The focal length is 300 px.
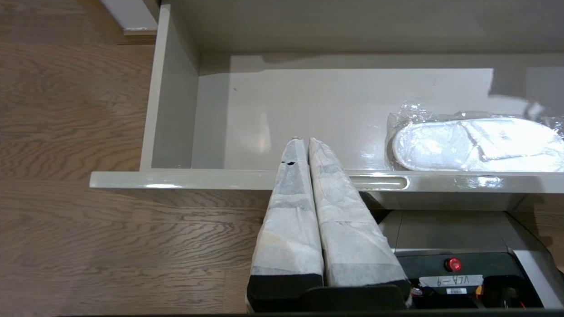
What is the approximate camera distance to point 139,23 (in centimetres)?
103.8

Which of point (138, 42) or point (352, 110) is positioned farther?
point (138, 42)

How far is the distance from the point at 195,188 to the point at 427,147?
0.397 metres

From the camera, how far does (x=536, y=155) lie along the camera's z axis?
1.609 feet

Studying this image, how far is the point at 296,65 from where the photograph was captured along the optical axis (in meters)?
0.592

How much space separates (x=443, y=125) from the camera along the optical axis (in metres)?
0.516

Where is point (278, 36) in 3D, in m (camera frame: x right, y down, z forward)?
(-0.005, -0.222, 0.542)

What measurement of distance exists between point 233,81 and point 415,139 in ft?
1.170

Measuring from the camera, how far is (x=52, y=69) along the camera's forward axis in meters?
1.080

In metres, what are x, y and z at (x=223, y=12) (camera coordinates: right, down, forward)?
(-0.093, -0.235, 0.475)

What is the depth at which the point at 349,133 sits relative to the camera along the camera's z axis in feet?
1.808

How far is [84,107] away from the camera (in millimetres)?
1032

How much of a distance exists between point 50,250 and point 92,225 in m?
0.147

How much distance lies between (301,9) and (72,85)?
98.4 centimetres

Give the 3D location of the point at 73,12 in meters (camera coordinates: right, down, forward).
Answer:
(-0.812, -0.568, 1.148)

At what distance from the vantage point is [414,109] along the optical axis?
0.559m

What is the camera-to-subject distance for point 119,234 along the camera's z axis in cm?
90.9

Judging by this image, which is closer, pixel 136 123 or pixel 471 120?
pixel 471 120

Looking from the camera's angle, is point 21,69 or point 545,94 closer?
point 545,94

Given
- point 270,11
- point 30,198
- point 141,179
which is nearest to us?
point 141,179

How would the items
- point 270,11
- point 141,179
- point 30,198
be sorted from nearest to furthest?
point 141,179
point 270,11
point 30,198

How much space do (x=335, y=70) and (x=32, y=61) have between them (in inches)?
45.92

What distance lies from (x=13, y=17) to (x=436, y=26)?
1.497 m
